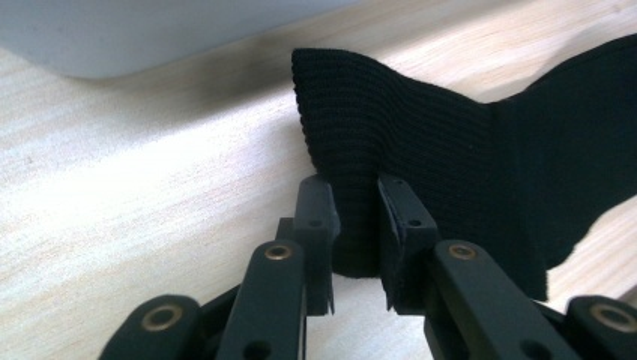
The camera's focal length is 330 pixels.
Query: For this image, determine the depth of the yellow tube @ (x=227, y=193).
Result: can't see any yellow tube
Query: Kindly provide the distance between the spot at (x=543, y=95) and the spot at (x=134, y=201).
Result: around 8.0 inches
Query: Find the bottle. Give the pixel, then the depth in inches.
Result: not in frame
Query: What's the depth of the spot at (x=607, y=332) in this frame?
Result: around 2.0 inches
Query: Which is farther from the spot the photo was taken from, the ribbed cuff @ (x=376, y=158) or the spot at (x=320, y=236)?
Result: the ribbed cuff @ (x=376, y=158)
